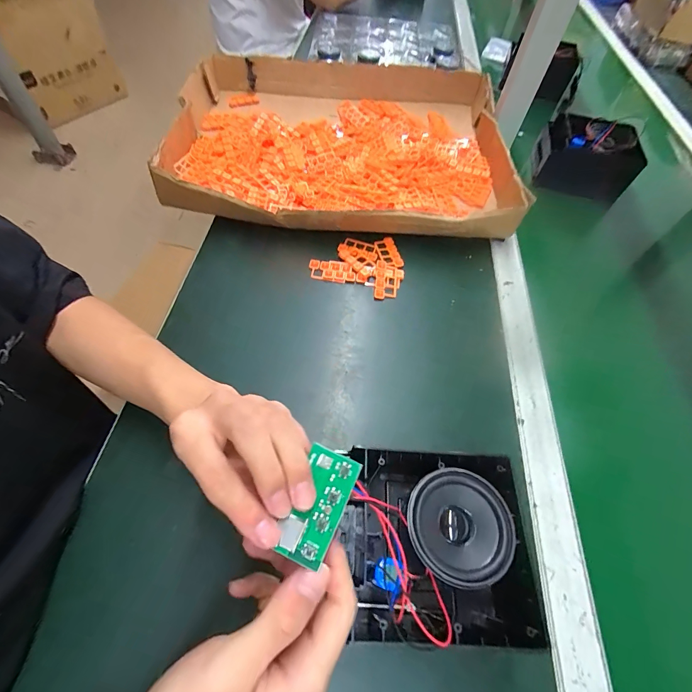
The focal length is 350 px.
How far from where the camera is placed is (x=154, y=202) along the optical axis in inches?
91.42

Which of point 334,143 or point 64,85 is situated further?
point 64,85

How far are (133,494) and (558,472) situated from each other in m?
0.398

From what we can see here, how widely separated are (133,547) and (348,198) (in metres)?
0.466

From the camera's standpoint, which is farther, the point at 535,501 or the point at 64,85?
the point at 64,85

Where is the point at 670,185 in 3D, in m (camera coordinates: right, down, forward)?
(0.956, -0.472, 1.037)

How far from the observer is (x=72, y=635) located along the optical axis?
0.249m

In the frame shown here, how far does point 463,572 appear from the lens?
0.235 meters

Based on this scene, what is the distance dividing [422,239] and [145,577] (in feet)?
1.587

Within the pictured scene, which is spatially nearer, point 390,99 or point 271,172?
point 271,172

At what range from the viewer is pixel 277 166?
528 mm

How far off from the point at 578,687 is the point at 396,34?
1.195 m

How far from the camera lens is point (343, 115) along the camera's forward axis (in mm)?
631

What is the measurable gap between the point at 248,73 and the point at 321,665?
79.5 cm

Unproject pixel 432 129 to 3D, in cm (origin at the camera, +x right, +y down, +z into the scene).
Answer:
(15.2, -37.9, 61.7)

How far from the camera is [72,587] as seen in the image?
26.3 centimetres

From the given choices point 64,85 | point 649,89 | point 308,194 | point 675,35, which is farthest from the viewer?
point 64,85

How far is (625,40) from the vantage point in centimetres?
102.1

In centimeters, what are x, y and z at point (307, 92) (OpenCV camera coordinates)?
(-7.3, -48.5, 67.1)

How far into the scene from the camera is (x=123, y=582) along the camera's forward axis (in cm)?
27.6

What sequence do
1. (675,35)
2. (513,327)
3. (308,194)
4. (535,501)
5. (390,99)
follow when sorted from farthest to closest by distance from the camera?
(675,35) → (390,99) → (308,194) → (513,327) → (535,501)

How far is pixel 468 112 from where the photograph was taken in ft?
2.098

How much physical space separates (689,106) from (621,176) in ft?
1.780
